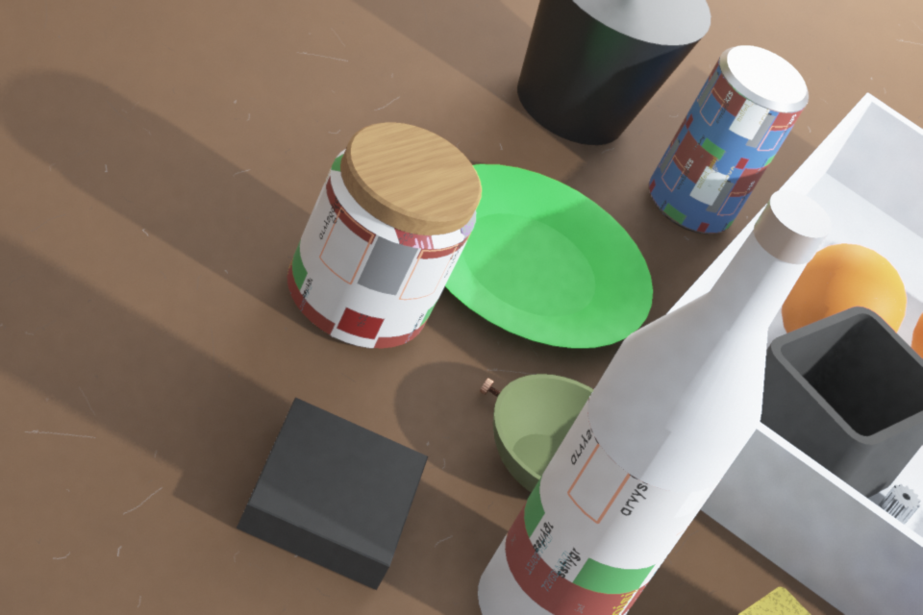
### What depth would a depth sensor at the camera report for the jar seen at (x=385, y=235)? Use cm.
around 107.3 centimetres

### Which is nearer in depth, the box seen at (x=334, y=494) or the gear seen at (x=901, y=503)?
the box

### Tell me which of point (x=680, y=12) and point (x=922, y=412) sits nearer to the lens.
point (x=922, y=412)

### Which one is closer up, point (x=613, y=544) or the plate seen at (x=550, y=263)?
point (x=613, y=544)

